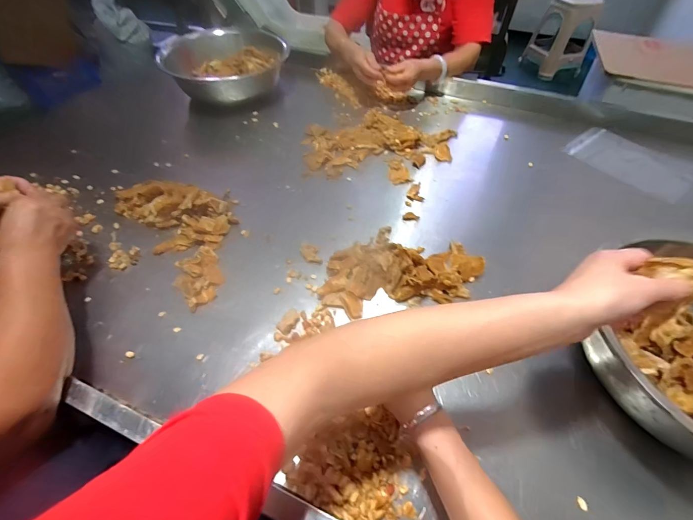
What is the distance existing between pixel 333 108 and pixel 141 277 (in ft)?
2.289

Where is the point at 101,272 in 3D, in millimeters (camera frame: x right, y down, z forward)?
(-458, 23, 592)

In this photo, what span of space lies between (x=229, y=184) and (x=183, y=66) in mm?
503

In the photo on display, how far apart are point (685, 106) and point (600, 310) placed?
95.17 inches

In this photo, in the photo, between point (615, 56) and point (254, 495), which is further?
point (615, 56)

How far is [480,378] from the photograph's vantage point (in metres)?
0.450

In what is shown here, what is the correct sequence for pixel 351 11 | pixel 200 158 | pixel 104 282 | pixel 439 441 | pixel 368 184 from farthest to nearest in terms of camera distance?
pixel 351 11 → pixel 200 158 → pixel 368 184 → pixel 104 282 → pixel 439 441

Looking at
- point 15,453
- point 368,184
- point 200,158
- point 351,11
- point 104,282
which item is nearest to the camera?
point 15,453

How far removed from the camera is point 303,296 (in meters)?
0.541

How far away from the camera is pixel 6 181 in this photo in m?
0.540

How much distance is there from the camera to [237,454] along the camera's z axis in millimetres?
172

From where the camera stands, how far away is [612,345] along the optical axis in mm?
368

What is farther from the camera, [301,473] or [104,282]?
[104,282]

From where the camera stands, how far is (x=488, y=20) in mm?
936

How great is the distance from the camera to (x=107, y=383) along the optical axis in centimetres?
46.4

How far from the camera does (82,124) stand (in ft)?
3.720

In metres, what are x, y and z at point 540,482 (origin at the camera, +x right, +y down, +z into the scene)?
(0.232, 0.265, 0.377)

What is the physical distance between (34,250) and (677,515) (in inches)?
35.73

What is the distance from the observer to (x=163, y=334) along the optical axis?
1.650ft

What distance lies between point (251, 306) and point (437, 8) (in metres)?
1.032

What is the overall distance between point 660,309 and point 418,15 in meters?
1.052

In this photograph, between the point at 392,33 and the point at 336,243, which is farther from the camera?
the point at 392,33

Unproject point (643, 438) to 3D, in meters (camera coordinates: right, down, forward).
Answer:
(0.405, 0.243, 0.432)
